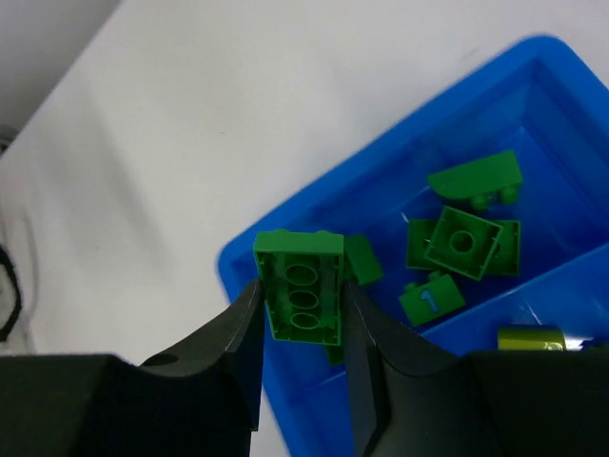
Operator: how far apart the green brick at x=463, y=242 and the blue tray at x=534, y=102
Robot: Approx. 7.9 cm
